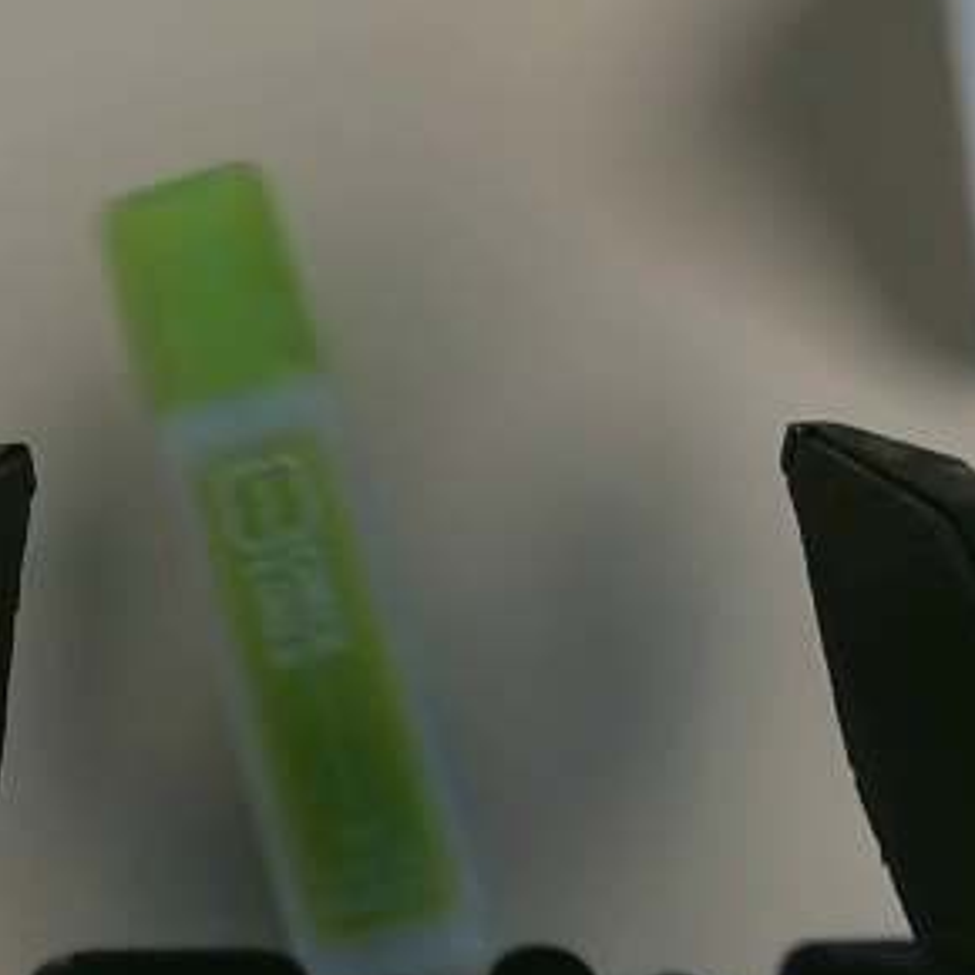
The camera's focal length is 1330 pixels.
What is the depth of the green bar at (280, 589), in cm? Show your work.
Actual span ≈ 2.1 cm
Edge pixels: (217, 607), (370, 566)
Span in the image = sqrt((370 - 217)^2 + (607 - 566)^2) = 158 px
Distance from the camera = focal length * actual span / span in the image = 1330 * 2.1 / 158 = 17.7 cm
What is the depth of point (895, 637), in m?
0.101
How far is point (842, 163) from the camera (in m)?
0.187
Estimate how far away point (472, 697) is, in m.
0.175
